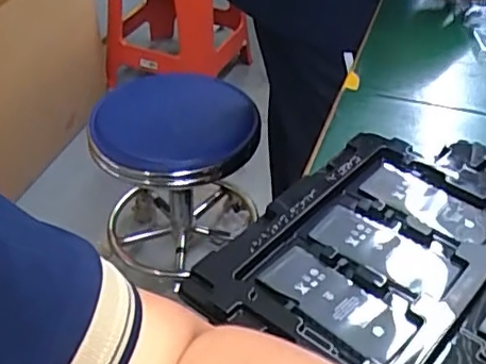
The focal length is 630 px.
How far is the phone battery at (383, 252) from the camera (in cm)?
40.4
